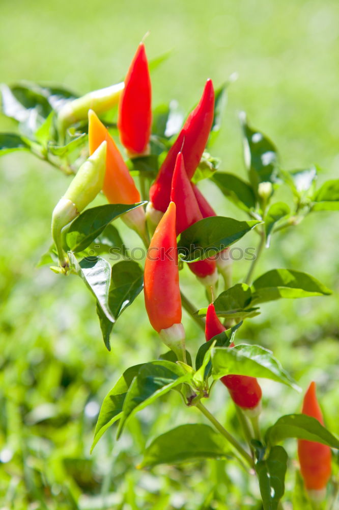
The curved red pepper at (189, 149) is at a depth of 11.8 inches.
The depth of the orange chili pepper at (314, 450) is 13.8 inches.
The z-distance from the camera to the green unripe chili pepper at (78, 196) is 11.3 inches.
The plant stem at (225, 434) appears at a camera distance of 12.7 inches.
Of the spot at (184, 238) and the green leaf at (186, 445), the camera is closer to the spot at (184, 238).
